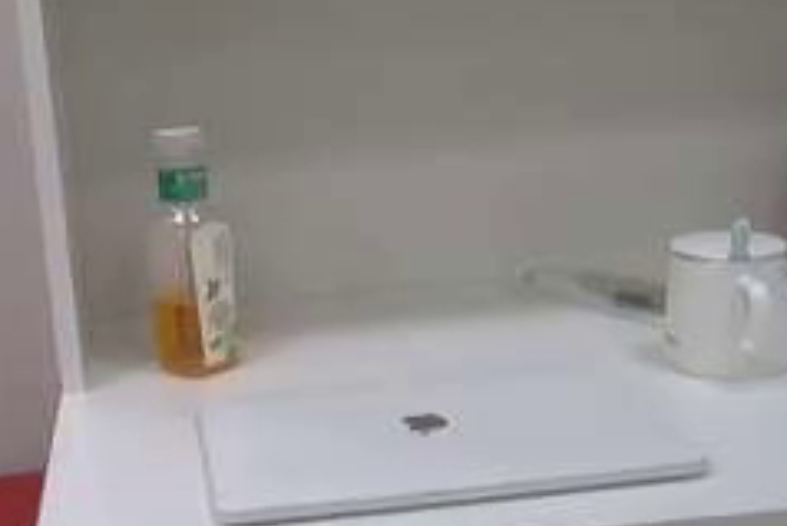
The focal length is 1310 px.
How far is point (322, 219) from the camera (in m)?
1.28
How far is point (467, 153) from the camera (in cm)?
127.6
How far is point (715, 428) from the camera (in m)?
0.88
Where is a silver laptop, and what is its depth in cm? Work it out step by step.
Location: (289, 458)
Edge pixels: (206, 465), (663, 420)
Size in pixels = √((663 − 206)² + (465 − 420)²) = 459 px
Real size ≈ 31.1 cm
Distance = focal length × real size ÷ size in pixels = 1310 × 31.1 ÷ 459 = 88.8 cm
